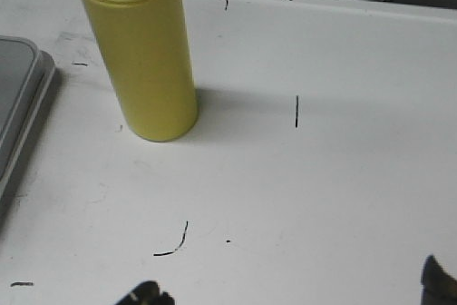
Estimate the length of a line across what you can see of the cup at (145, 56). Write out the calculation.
True size ≈ 5.7 cm
Edge pixels: (106, 62), (187, 51)
Size in the image = sqrt((187 - 106)^2 + (62 - 51)^2) = 82 px
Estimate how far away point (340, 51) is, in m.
0.467
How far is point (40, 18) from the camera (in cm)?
45.2
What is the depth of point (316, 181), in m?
0.387
